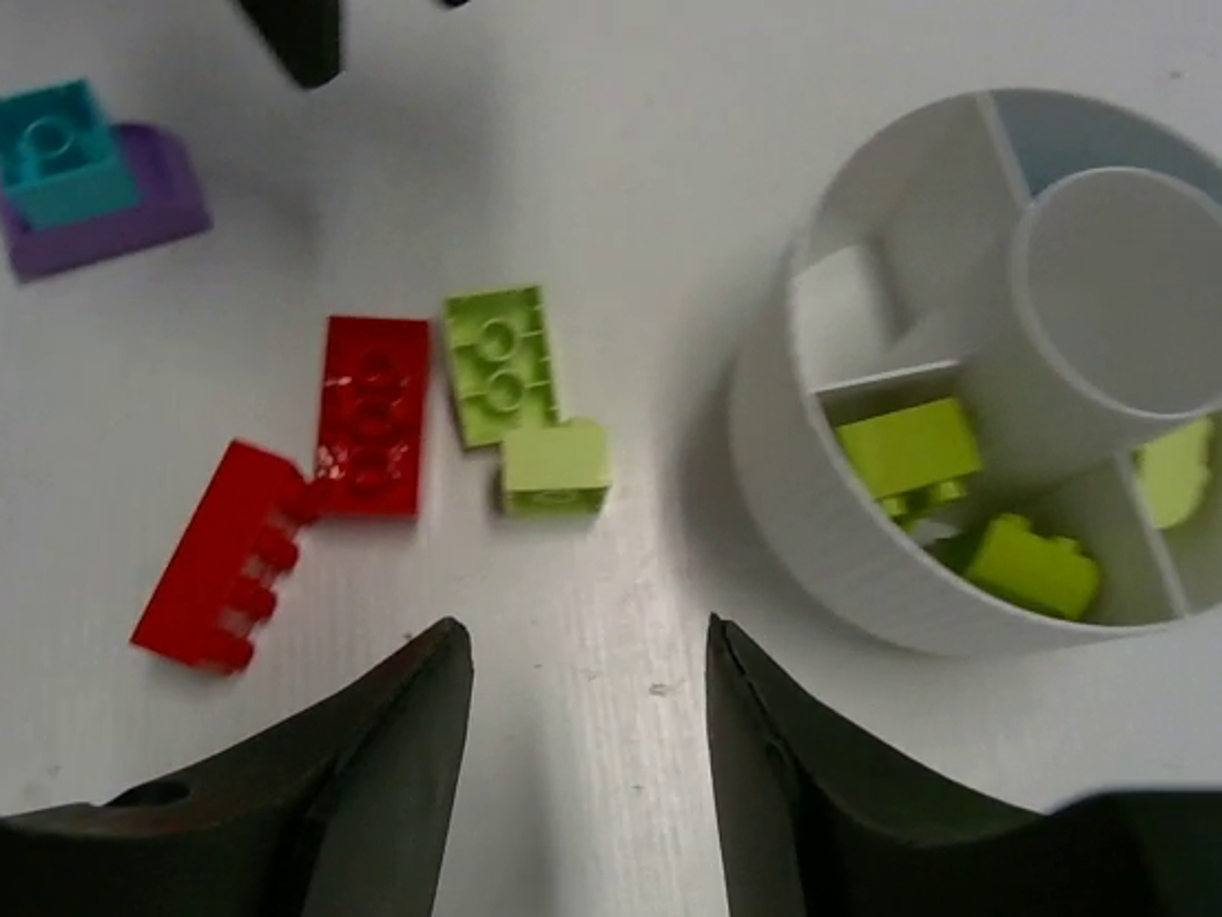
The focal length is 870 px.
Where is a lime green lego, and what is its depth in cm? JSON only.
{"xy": [496, 331], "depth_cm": 27.5}
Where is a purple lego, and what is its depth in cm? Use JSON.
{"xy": [171, 211], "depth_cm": 27.8}
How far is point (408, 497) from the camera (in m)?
0.26
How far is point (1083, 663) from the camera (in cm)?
29.6
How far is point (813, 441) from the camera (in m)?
0.20
